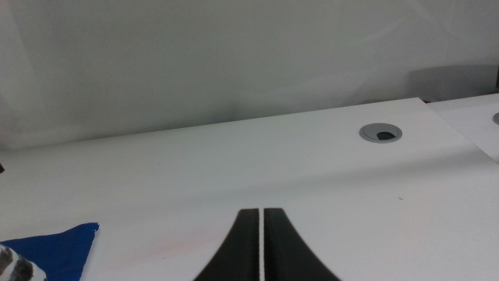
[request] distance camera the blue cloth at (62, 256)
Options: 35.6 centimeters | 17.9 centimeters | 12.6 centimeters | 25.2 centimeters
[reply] 35.6 centimeters
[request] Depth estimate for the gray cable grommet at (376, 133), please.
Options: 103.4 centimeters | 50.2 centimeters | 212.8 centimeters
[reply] 50.2 centimeters
